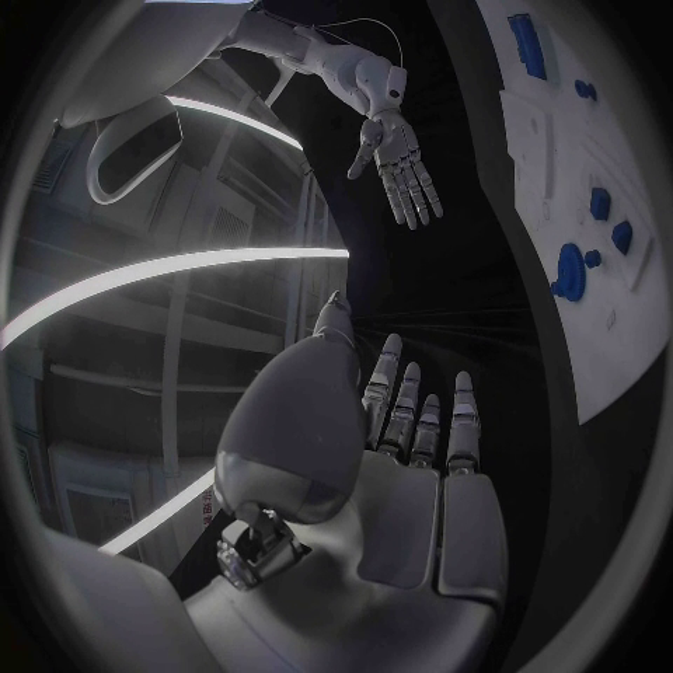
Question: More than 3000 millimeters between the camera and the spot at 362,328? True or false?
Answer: False

